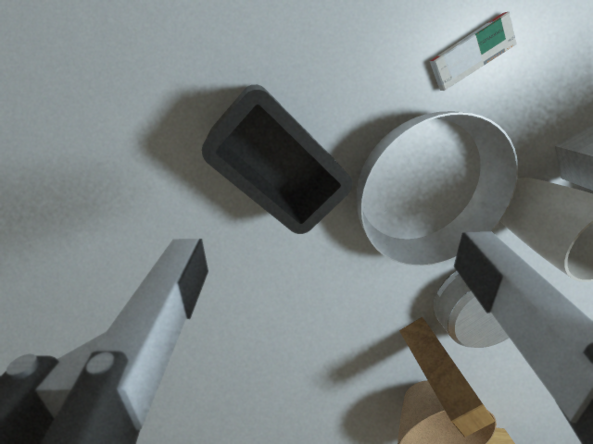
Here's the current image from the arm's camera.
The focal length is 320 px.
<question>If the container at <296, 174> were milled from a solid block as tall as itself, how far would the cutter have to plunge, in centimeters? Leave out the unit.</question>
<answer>3.7</answer>
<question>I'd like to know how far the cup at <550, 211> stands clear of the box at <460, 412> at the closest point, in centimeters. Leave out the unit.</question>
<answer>11.3</answer>
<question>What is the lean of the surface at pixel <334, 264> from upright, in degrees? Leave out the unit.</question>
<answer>90</answer>
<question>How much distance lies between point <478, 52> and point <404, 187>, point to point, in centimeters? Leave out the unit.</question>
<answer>10.4</answer>
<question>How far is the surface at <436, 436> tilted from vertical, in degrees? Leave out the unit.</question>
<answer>31</answer>
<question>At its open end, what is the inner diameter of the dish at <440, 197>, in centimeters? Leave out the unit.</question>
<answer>11.8</answer>
